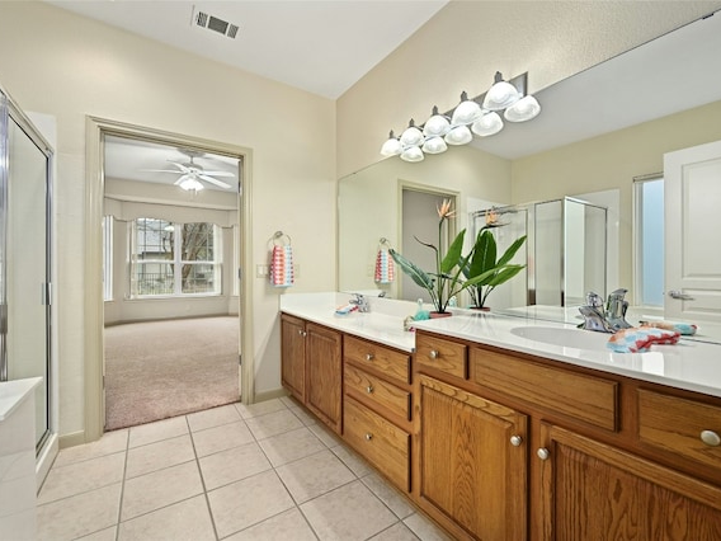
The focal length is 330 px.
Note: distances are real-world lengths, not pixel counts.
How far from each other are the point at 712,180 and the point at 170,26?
3.08 m

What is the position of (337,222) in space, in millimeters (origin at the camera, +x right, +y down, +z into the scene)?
(-224, -460, 3190)

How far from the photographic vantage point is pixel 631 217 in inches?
50.8

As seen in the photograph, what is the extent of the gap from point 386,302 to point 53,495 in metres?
2.16

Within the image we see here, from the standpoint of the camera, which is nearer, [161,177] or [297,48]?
[297,48]

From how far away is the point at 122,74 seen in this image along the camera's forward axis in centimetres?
232

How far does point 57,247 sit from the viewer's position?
213 cm

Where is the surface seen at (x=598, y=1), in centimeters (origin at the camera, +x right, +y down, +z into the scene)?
(99, -112, 135)

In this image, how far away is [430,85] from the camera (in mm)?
2152

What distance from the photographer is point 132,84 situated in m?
2.36

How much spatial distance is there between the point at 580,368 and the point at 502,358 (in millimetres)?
245

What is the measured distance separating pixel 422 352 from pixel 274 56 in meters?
2.50

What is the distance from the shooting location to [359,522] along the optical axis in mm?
1494

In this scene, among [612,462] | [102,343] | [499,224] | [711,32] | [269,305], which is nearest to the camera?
[612,462]

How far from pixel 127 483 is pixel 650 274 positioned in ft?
8.81

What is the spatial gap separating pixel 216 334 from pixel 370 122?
433cm

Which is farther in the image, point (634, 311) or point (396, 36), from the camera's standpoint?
point (396, 36)

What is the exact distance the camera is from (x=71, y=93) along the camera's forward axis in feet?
7.12

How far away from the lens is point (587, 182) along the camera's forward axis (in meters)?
1.45

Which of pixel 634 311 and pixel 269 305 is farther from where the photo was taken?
pixel 269 305

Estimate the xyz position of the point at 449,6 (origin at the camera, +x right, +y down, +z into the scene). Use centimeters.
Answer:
(55, -160, 199)

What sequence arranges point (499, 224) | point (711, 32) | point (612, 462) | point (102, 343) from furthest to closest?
point (102, 343) → point (499, 224) → point (711, 32) → point (612, 462)

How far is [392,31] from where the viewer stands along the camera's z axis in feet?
7.45
